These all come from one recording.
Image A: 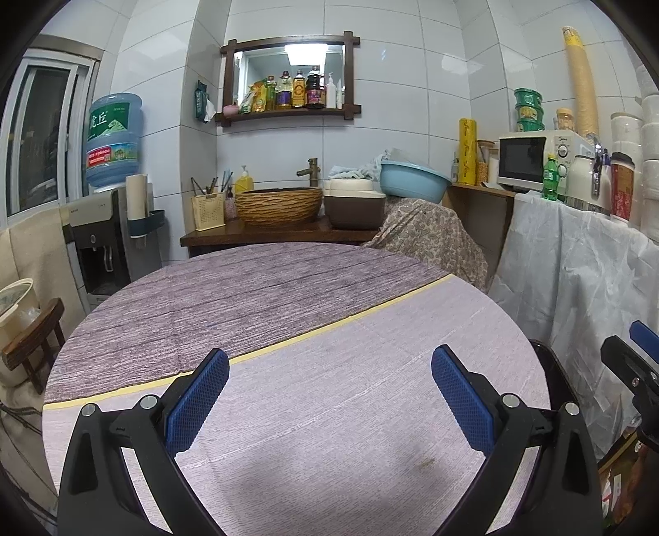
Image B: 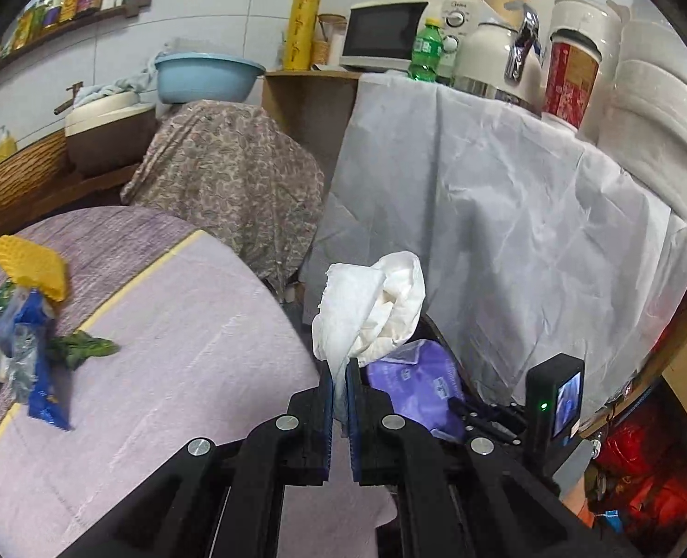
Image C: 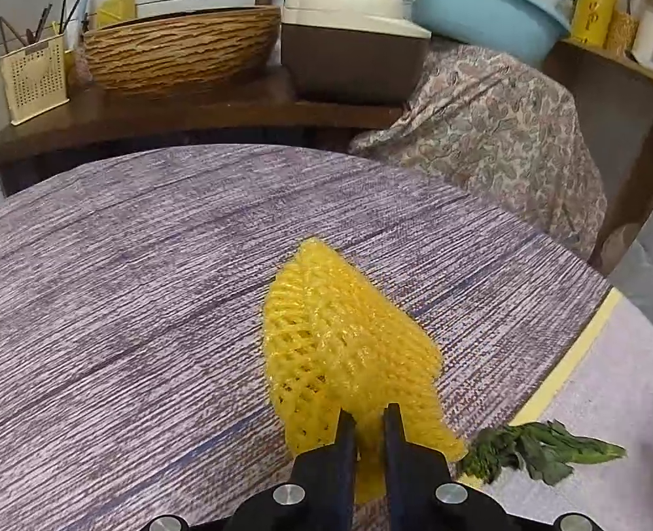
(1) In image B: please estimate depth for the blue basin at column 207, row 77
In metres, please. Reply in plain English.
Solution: It's 0.558 metres away.
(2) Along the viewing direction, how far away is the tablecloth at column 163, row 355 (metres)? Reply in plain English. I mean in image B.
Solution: About 0.167 metres.
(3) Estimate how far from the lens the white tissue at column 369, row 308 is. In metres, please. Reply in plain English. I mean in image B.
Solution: 0.125 metres.
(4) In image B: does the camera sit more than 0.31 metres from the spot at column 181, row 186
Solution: Yes
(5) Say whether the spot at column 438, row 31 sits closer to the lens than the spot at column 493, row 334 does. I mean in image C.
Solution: No
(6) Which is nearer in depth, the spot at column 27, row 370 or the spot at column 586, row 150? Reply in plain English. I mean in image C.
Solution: The spot at column 27, row 370 is closest.
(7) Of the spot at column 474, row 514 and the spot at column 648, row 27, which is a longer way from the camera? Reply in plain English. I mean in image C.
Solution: That would be the spot at column 648, row 27.
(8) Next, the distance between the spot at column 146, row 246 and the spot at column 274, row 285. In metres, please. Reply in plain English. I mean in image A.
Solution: 0.773 metres or so.
